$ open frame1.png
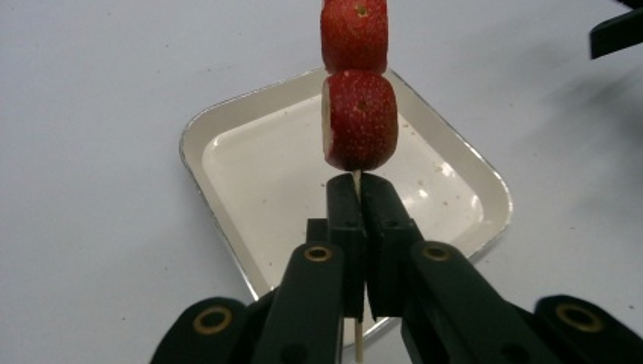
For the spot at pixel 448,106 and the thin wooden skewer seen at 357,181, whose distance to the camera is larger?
the spot at pixel 448,106
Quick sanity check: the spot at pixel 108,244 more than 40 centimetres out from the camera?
nope
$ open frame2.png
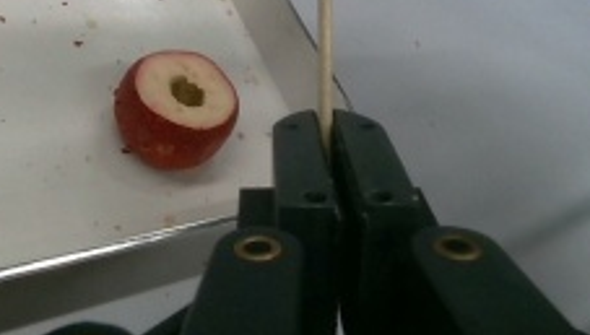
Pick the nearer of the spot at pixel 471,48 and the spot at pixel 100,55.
the spot at pixel 100,55
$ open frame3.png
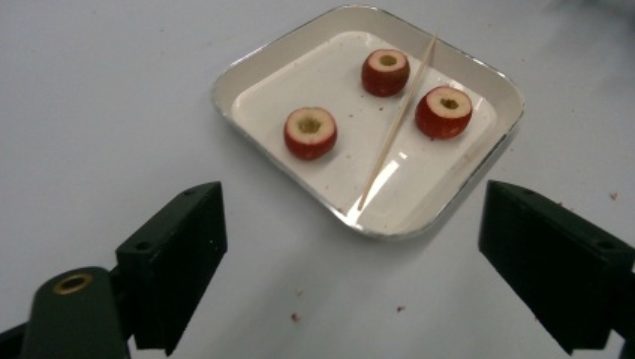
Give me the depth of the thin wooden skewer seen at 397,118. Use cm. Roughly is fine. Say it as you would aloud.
twenty centimetres
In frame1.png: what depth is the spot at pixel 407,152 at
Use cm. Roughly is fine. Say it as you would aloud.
twenty-one centimetres
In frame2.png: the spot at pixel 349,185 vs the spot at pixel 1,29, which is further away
the spot at pixel 1,29
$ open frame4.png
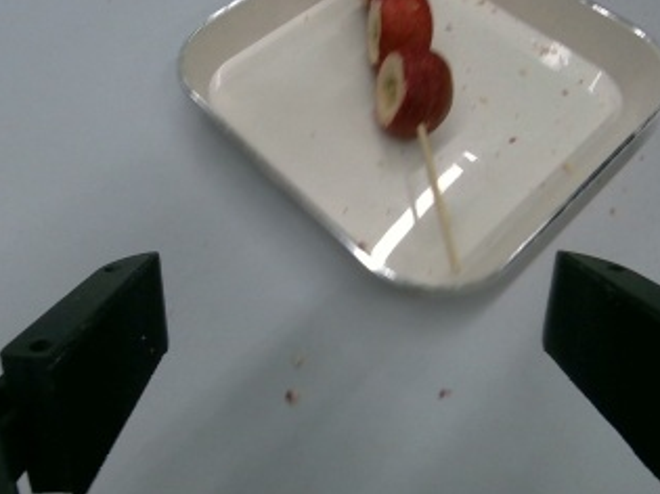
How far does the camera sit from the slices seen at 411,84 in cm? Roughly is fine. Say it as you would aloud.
sixteen centimetres
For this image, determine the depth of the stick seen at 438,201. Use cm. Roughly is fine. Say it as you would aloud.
seventeen centimetres
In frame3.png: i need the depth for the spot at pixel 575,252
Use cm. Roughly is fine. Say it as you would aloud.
six centimetres
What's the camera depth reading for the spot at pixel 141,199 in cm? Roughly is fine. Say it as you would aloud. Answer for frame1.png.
eighteen centimetres
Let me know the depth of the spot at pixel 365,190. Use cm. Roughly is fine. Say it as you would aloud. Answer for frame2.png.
eight centimetres
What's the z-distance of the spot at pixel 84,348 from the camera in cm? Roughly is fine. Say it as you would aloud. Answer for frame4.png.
seven centimetres
